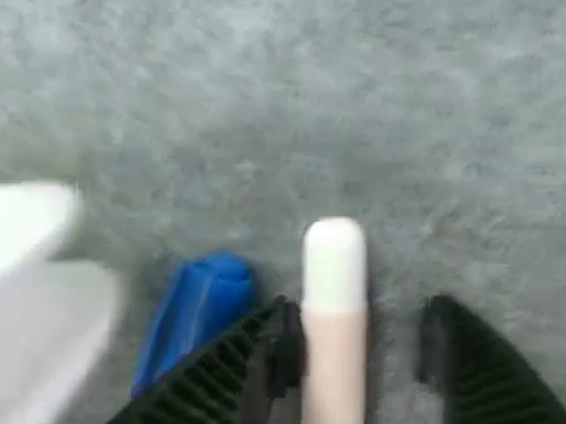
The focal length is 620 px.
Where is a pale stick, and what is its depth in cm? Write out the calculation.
Position in the image: (333, 326)
Opposite edges: (301, 395), (365, 397)
Apparent size = sqrt((365 - 301)**2 + (397 - 395)**2) = 64 px
Real size ~ 1.2 cm
Distance = focal length * real size / apparent size = 620 * 1.2 / 64 = 11.6 cm
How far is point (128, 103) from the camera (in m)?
0.112
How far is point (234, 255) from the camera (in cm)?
11.6
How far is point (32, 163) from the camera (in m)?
0.116
